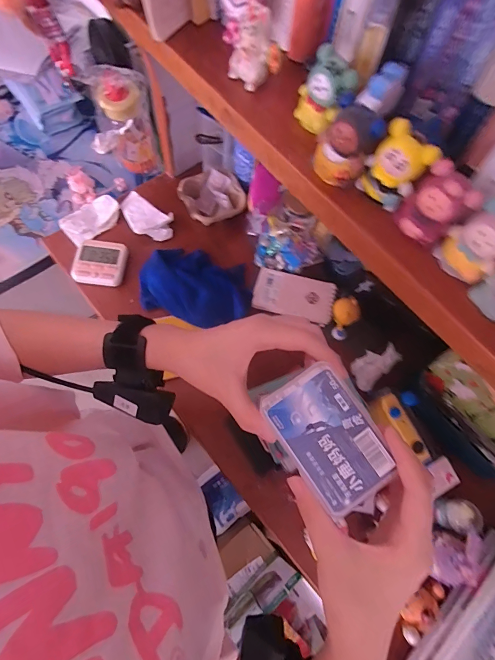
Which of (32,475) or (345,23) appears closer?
(32,475)

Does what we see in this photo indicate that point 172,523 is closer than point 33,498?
No

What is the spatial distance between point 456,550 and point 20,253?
87.0 centimetres

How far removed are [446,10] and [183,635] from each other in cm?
45.8

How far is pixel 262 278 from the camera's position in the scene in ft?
2.022

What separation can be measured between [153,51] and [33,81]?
632mm

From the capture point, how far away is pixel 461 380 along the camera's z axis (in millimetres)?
521

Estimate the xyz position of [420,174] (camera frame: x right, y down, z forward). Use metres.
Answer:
(0.119, -0.107, 0.242)

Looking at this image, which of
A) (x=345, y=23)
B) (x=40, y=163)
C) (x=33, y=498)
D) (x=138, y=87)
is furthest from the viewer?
(x=40, y=163)

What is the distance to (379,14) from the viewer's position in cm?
23.6

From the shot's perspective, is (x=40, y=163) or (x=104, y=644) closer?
(x=104, y=644)

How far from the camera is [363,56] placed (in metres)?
0.261

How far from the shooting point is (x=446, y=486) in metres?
0.514

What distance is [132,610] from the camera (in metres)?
0.227

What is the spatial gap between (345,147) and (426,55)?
98 mm

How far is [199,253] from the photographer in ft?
2.057

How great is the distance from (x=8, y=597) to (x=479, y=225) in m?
0.331

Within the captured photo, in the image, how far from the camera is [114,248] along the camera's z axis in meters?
0.608

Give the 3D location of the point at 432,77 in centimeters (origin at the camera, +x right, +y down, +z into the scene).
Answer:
(13.9, -18.9, 26.3)

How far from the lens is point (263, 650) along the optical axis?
0.790 feet

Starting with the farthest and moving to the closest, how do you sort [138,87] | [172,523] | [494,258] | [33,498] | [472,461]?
[138,87] → [472,461] → [172,523] → [494,258] → [33,498]

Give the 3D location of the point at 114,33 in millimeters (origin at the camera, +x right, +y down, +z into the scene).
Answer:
(-276, -616, 727)

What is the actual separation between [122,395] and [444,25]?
1.214ft
